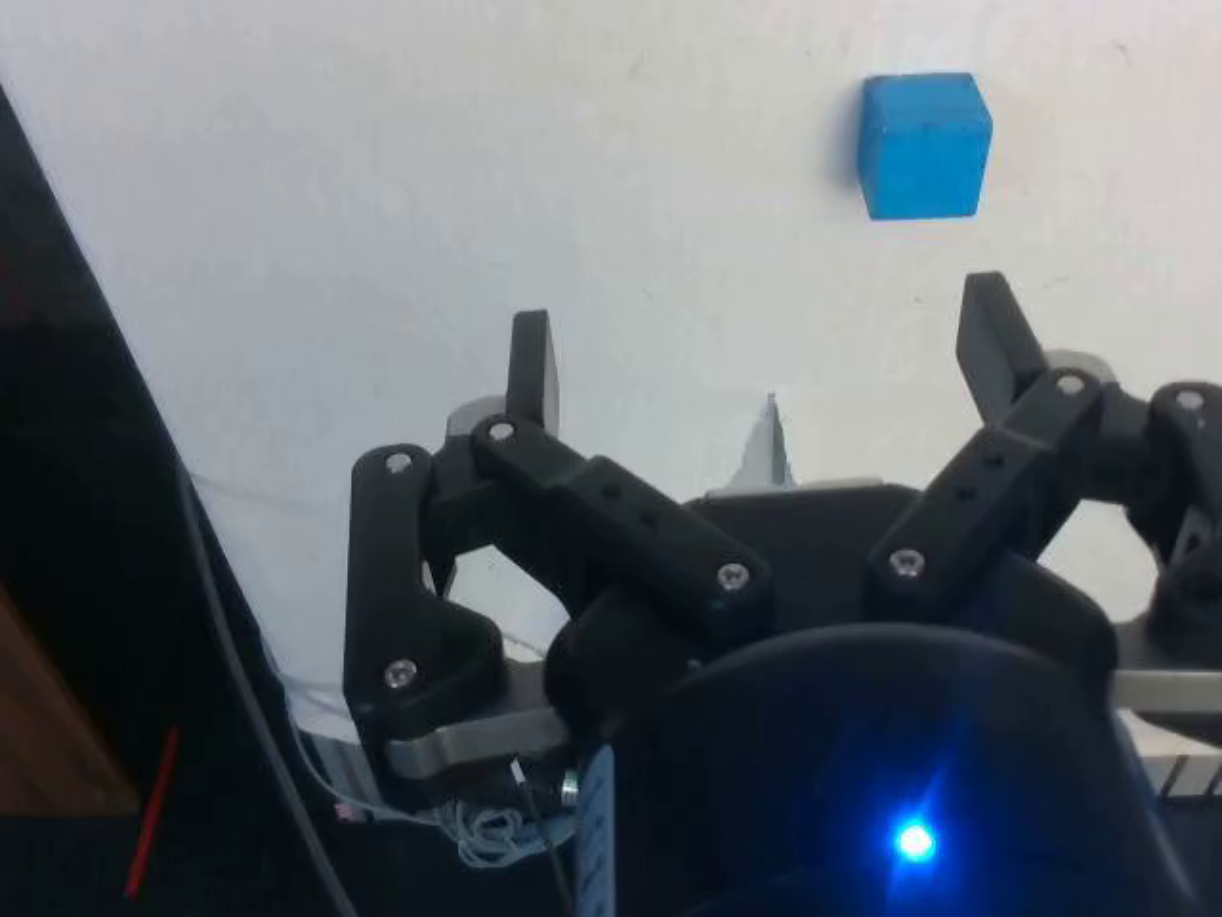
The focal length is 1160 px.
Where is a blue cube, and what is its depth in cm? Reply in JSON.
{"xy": [925, 146], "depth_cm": 52.7}
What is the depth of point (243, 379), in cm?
69.3
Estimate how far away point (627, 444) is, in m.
0.729
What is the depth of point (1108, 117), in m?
0.573
